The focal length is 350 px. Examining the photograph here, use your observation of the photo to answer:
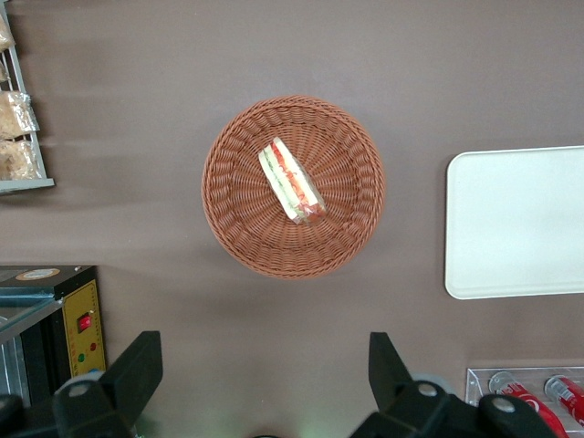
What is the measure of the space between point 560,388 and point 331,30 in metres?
0.756

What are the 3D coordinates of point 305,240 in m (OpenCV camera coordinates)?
(0.019, 0.029, 0.621)

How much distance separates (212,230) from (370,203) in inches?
10.28

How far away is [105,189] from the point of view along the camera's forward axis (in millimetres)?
621

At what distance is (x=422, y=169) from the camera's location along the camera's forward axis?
2.015 ft

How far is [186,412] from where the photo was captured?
69.8 cm

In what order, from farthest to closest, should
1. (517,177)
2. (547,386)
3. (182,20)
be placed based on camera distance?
1. (547,386)
2. (517,177)
3. (182,20)

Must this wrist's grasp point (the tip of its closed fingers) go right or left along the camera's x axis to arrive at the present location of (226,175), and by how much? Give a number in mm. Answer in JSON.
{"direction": "left", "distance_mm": 101}

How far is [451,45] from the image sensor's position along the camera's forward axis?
578 mm

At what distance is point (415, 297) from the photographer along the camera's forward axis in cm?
65.5

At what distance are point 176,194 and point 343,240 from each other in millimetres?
302

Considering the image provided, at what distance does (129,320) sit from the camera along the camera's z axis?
2.179ft

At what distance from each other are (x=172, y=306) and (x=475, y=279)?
0.565m

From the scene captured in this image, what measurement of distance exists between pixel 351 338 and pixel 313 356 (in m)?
0.081

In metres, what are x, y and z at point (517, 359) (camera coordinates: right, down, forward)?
(0.429, 0.260, 0.676)

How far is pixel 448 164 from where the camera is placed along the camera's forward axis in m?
0.612

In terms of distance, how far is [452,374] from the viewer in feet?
2.238

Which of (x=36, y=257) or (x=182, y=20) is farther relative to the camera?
(x=36, y=257)

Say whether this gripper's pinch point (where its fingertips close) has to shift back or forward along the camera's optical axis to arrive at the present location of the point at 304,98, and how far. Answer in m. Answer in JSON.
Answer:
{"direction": "forward", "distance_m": 0.372}

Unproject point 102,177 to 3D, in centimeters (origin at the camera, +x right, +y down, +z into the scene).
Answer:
(-33.6, -8.1, 61.7)

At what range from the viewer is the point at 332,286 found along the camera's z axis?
65.2cm

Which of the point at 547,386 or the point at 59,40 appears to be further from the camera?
the point at 547,386

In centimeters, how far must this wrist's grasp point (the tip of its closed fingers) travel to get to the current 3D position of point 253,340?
53.9

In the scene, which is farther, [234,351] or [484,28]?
[234,351]

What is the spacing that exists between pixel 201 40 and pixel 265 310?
1.575ft

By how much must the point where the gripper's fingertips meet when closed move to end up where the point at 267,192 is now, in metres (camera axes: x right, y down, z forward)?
(-0.033, -0.107, 0.442)

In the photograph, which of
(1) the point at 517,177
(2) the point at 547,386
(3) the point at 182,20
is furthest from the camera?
(2) the point at 547,386
